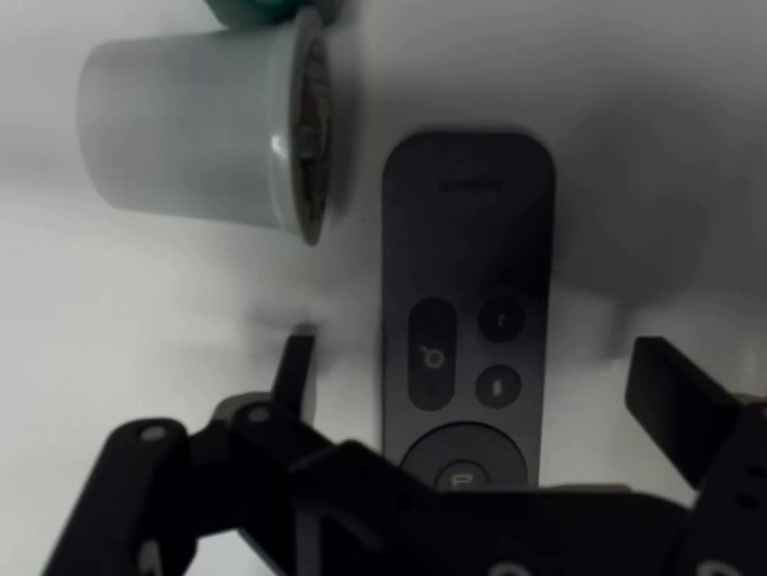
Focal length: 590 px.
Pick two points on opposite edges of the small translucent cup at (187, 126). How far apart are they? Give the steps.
True size ≈ 5.8 cm
Opposite edges: (77, 126), (331, 126)
Size in pixels = 331 - 77 = 254 px
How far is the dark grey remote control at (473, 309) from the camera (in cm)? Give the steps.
True size ≈ 4.7 cm
Opposite edges: (381, 309), (547, 310)
Size in pixels = √((547 - 381)² + (310 - 309)²) = 166 px
Distance = focal length × true size / size in pixels = 590 × 4.7 / 166 = 16.7 cm
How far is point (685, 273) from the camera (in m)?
0.17
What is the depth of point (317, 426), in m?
0.18
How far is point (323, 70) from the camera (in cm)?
14.2
